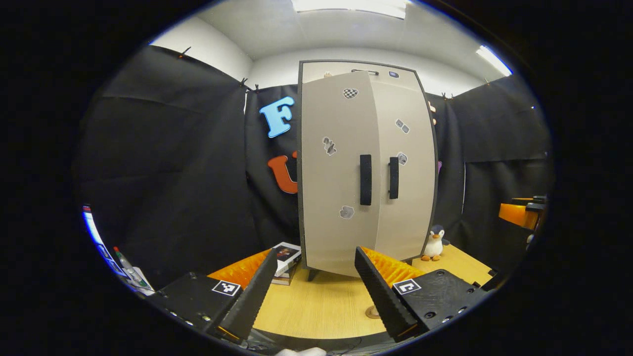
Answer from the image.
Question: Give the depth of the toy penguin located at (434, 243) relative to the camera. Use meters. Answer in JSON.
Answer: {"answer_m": 0.595}

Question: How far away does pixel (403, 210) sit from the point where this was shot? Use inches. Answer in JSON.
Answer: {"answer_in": 17.8}

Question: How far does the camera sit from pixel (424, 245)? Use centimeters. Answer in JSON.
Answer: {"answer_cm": 47.8}

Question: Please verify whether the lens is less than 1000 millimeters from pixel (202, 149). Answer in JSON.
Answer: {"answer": true}

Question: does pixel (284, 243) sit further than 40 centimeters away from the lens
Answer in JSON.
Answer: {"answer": true}

